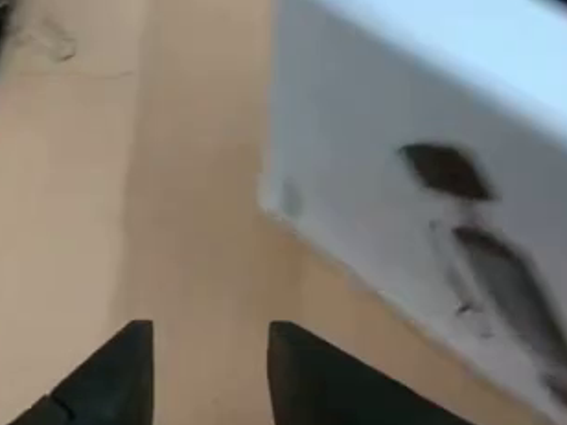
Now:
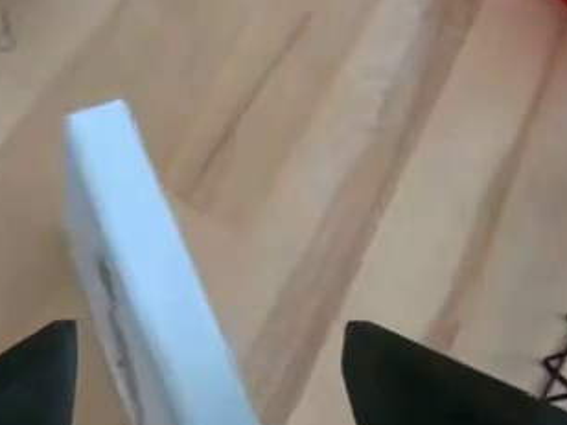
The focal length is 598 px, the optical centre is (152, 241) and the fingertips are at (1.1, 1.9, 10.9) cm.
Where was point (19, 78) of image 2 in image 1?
[104, 74]
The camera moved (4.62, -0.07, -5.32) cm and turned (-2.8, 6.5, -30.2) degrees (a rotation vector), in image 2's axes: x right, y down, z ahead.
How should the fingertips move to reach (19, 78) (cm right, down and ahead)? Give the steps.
Same point in image 1: (104, 74)
Lens distortion: small
Without the rotation = (104, 74) rotated by (2.8, -6.5, 30.2) degrees = (138, 23)
Disparity in x = 138 - 19 = 119 px
Pixels from centre = 138 - 152 = -14 px
Depth = (focal length · move right - pixels from centre · move ahead) / disparity = (598 · 4.62 - (-14) · (-5.32)) / 119 = (2762.76 - 74.48) / 119 = 2688.28 / 119 = 22.6 cm
Right of the camera = (x - centre x) · depth / focal length = (19 - 152) · 22.6 / 598 = -5.0 cm
Down from the camera = (y - centre y) · depth / focal length = (78 - 241) · 22.6 / 598 = -6.2 cm
From the fingertips = (right, down, depth) - fingertips = (-5.0, -6.2, 22.6) - (1.1, 1.9, 10.9) = (-6.1, -8.1, 11.7) cm
Between the fingers? no
